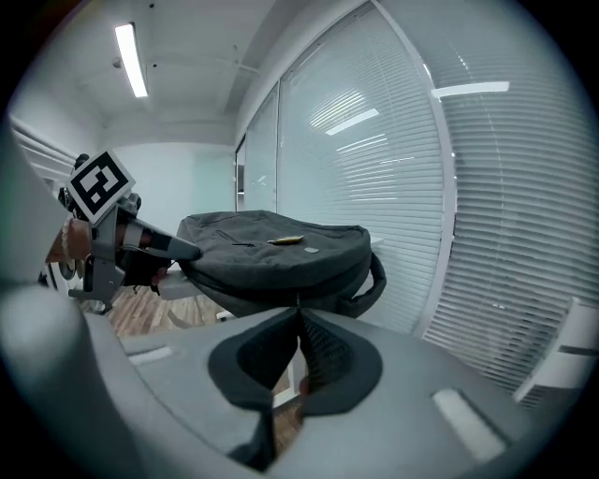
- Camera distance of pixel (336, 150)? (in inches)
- about 25.1 inches
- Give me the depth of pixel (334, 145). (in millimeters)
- about 642 millimeters
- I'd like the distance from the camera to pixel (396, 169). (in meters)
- about 0.434 meters
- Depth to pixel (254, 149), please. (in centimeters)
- about 160.6 centimeters
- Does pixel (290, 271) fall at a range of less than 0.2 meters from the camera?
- yes
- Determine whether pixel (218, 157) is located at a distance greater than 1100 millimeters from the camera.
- yes
